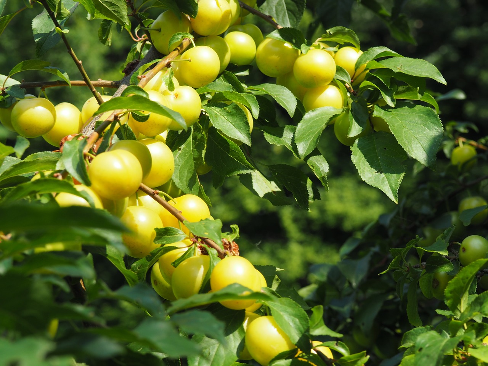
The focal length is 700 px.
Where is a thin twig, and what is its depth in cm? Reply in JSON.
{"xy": [71, 84], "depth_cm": 44.7}
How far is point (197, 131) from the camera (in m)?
0.452
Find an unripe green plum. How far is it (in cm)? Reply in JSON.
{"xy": [115, 174], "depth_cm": 34.1}
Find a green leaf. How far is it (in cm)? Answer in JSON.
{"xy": [218, 297], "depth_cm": 32.4}
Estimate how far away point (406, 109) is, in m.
0.458
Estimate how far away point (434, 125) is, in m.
0.444
